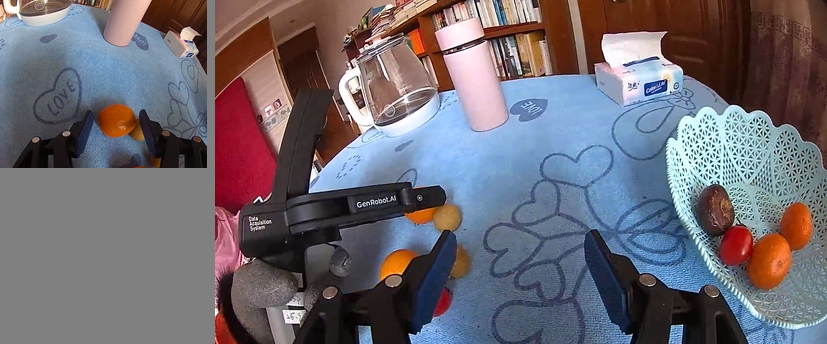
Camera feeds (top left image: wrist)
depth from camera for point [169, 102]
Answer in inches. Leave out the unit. 6.6
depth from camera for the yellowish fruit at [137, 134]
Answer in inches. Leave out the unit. 4.5
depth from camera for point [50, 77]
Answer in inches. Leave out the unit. 5.5
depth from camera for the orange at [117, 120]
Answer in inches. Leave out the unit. 4.1
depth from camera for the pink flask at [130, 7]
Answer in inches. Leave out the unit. 6.0
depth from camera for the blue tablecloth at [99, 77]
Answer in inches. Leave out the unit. 6.3
